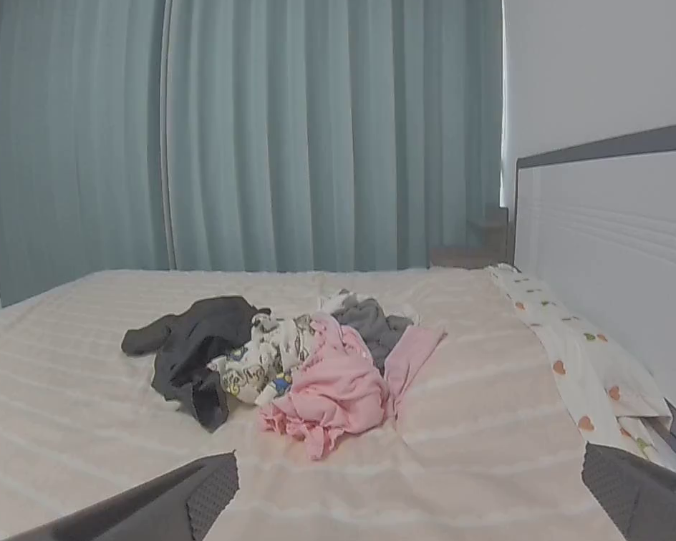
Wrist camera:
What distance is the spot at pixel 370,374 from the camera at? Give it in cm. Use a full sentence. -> The z-distance from the camera to the spot at pixel 370,374 is 54.0cm.
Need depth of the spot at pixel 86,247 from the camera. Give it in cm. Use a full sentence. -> The camera is separated from the spot at pixel 86,247 by 204.4cm.
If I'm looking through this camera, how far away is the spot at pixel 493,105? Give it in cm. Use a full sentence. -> From the lens, the spot at pixel 493,105 is about 154.8cm away.
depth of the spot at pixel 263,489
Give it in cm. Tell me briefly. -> The spot at pixel 263,489 is at a depth of 41.7cm.
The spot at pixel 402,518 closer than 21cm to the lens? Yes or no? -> No.
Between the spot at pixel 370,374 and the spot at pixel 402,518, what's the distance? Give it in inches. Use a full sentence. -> Taking depth into account, the spot at pixel 370,374 and the spot at pixel 402,518 are 8.7in apart.
